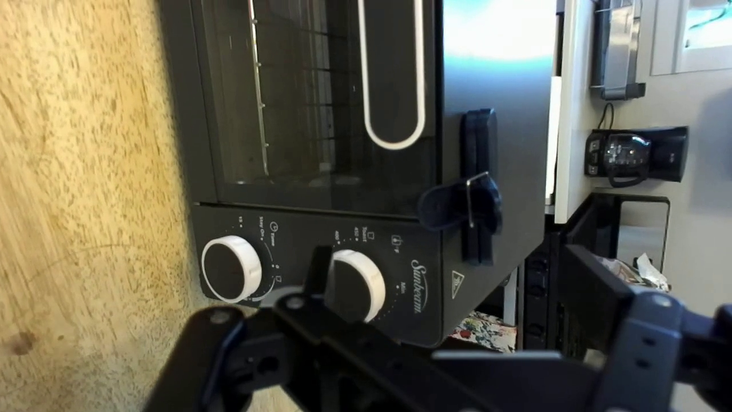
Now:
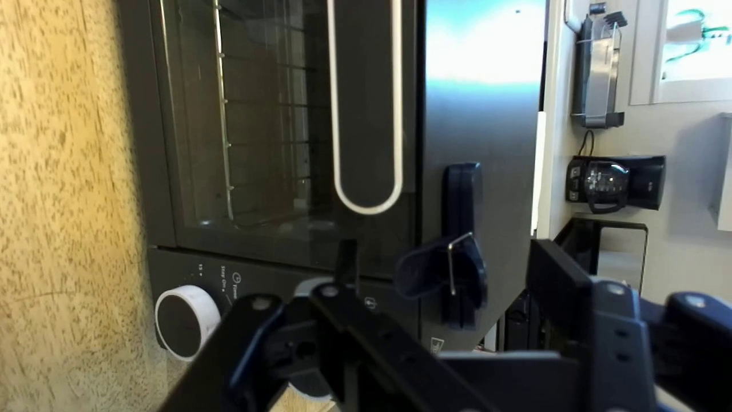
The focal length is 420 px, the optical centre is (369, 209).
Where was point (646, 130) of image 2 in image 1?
[668, 100]
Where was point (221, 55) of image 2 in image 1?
[253, 21]
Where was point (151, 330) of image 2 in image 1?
[196, 282]
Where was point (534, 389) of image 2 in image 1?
on the gripper
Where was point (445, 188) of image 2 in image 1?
[462, 132]
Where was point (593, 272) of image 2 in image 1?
[614, 250]
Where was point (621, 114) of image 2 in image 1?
[642, 85]
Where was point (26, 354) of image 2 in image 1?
[92, 298]
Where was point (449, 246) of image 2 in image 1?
[467, 183]
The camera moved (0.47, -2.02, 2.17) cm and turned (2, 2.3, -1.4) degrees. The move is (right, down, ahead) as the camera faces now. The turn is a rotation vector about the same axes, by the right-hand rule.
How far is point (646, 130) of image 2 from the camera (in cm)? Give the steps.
Match in image 1: (668, 100)
Lens distortion: small
With the camera's turn undone = (668, 100) rotated by (-2, -2.3, 1.4) degrees = (643, 125)
Shift in y = 125 - 130 = -5 px, too small to triangulate
Depth ≈ 161.2 cm
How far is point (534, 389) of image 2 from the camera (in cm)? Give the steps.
Match in image 1: it moves with the camera, so can't triangulate
Depth ≈ 8.6 cm
